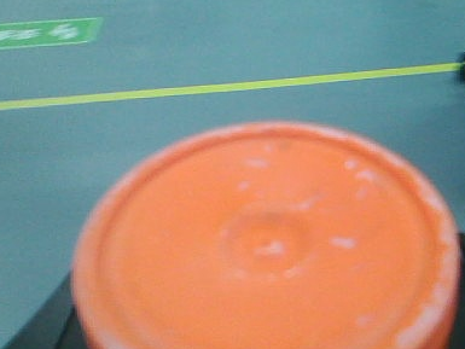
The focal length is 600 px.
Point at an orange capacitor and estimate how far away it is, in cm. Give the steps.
Pixel: (266, 260)
Edge pixels: (73, 272), (459, 272)
Apparent size = 459 − 73 = 386 px
Actual size ≈ 4.8 cm
Depth = focal length × actual size ÷ apparent size = 600 × 4.8 ÷ 386 = 7.5 cm
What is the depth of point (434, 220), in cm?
8.0
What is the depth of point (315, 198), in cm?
8.3
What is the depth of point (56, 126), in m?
2.000
